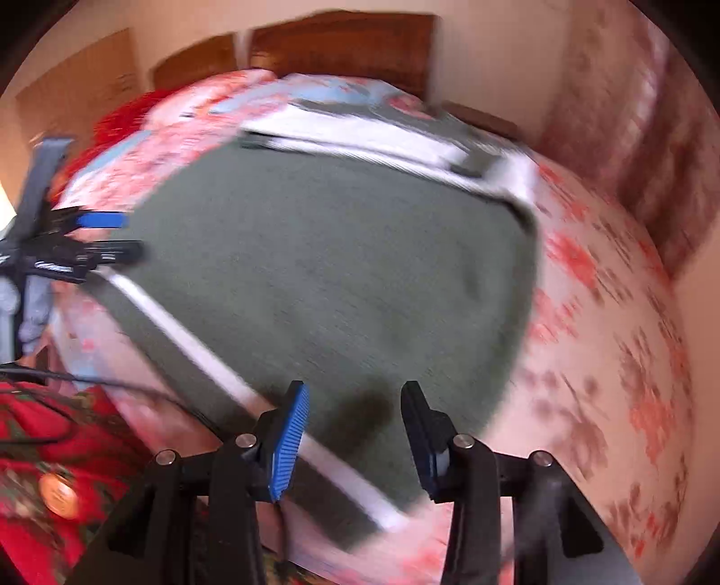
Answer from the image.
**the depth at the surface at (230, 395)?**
4.8 inches

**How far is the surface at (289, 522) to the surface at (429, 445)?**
2.8 inches

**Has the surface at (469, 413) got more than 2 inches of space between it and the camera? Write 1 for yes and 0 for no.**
1

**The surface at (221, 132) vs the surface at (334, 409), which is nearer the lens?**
the surface at (334, 409)

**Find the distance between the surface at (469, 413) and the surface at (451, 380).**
0.8 inches

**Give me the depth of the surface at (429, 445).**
2.9 inches

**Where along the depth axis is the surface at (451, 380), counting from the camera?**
5.0 inches

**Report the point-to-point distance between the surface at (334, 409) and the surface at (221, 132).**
18.8 inches

